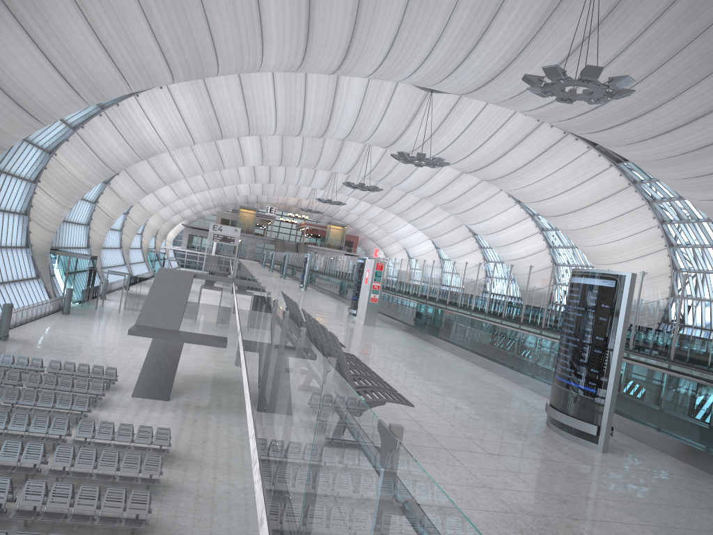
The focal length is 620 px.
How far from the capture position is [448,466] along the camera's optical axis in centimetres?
497

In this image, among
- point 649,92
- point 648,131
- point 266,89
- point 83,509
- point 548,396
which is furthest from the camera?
point 266,89

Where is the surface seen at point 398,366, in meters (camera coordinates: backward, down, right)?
(-10.15, 1.62, 0.69)

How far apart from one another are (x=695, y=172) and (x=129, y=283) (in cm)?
4020

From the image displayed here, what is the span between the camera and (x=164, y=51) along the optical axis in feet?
86.2

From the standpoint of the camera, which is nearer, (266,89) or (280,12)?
(280,12)

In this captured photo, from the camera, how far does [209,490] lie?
54.0 feet

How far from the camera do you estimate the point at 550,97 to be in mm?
31697

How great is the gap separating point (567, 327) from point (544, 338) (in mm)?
2969

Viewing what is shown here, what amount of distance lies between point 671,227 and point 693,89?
21.1m

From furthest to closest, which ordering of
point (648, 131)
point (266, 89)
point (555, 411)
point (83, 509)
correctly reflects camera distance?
point (266, 89) > point (648, 131) > point (83, 509) > point (555, 411)

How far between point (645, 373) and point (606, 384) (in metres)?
1.48

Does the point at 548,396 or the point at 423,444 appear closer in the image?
the point at 423,444

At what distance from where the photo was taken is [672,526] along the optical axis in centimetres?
443

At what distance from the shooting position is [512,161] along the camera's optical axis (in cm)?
4766

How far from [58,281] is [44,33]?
28993 mm

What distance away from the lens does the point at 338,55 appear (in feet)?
95.6

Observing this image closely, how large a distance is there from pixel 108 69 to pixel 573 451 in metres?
25.8

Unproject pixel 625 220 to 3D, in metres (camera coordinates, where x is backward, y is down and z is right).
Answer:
(-48.90, -3.72, 21.31)

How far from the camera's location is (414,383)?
870cm

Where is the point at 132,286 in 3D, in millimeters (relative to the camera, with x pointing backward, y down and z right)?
(-49130, 1524, -17811)

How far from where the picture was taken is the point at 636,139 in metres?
33.5
